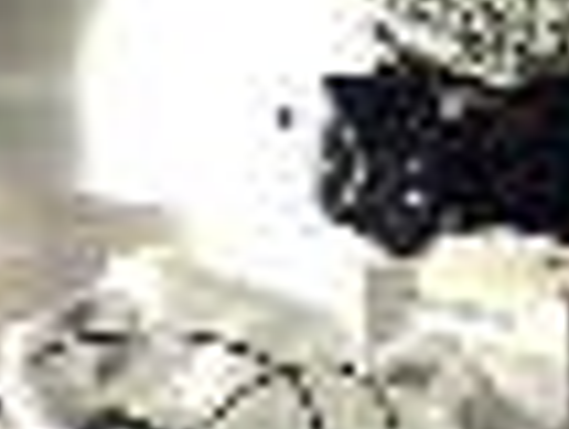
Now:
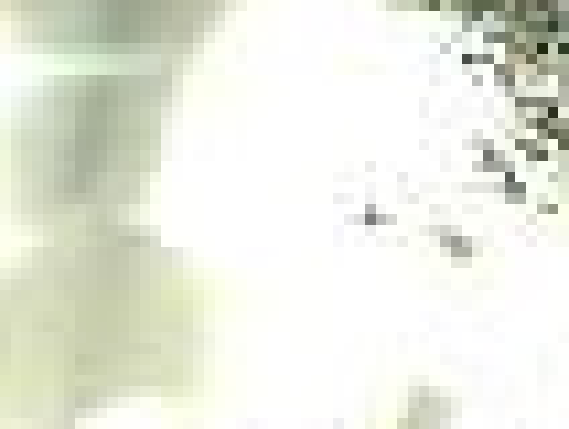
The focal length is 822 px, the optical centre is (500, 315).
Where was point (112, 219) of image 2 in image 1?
[46, 184]
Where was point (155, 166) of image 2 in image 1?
[70, 132]
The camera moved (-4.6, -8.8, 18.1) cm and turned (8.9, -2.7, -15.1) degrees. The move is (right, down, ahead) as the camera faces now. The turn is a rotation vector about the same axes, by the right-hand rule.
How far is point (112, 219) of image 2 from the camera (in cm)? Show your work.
Match in image 1: (46, 184)
Lens distortion: too large to triangulate
Depth by eye: about 377.7 cm
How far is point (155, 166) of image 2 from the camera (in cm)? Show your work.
Match in image 1: (70, 132)
Lens distortion: too large to triangulate
Depth by eye: about 370.1 cm
